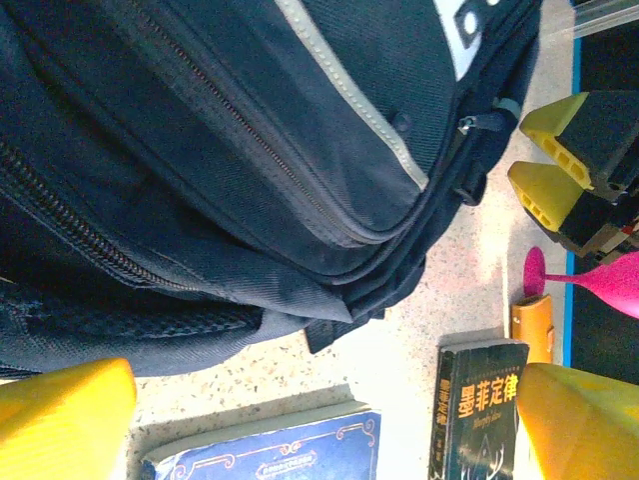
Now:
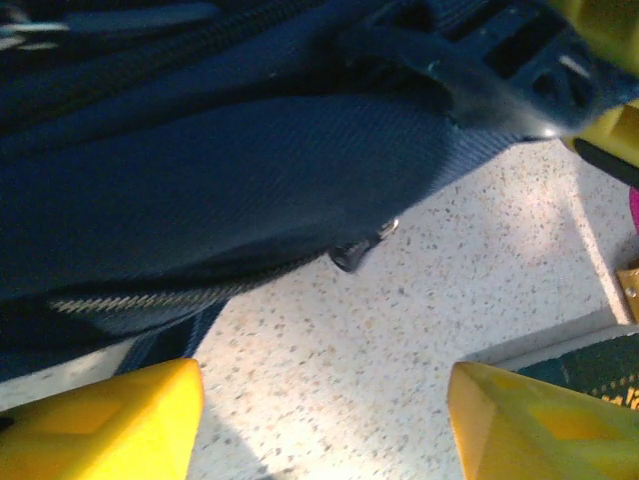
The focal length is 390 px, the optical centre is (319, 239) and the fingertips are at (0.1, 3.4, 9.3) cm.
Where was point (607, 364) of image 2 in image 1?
[500, 358]
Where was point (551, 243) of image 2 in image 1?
[490, 278]
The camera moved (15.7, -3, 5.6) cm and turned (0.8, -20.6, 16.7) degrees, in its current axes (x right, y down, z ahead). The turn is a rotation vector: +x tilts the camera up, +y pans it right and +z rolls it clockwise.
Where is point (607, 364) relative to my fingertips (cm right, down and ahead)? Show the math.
Same point in image 1: (500, 358)
Lens distortion: small
Corrected for the turn = (500, 358) rotated by (-0.8, 20.6, -16.7) degrees = (757, 302)
Disparity in x = 757 - 607 = 150 px
Pixels from centre = 757 - 319 = 438 px
Depth = (focal length * move right - pixels from centre * move ahead) / disparity = (390 * 15.7 - 438 * 5.6) / 150 = (6123 - 2452.8) / 150 = 3670.2 / 150 = 24.5 cm
Right of the camera: about 18.4 cm
Down from the camera: about 8.0 cm
Offset = (right, down, depth) - fingertips = (18.4, 8.0, 24.5) - (0.1, 3.4, 9.3) = (18.3, 4.6, 15.2) cm
If I closed now, would that point be between the fingertips? no
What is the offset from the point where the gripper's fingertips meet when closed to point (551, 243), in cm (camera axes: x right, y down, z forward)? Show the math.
Same point in image 1: (490, 278)
Lens distortion: small
Corrected for the turn = (490, 278) rotated by (-0.8, 20.6, -16.7) degrees = (704, 206)
Disparity in x = 704 - 551 = 153 px
Pixels from centre = 704 - 319 = 385 px
Depth = (focal length * move right - pixels from centre * move ahead) / disparity = (390 * 15.7 - 385 * 5.6) / 153 = (6123 - 2156) / 153 = 3967 / 153 = 25.9 cm
Right of the camera: about 15.6 cm
Down from the camera: about 0.3 cm
Offset = (right, down, depth) - fingertips = (15.6, 0.3, 25.9) - (0.1, 3.4, 9.3) = (15.5, -3.1, 16.6) cm
If I closed now, would that point be between the fingertips? no
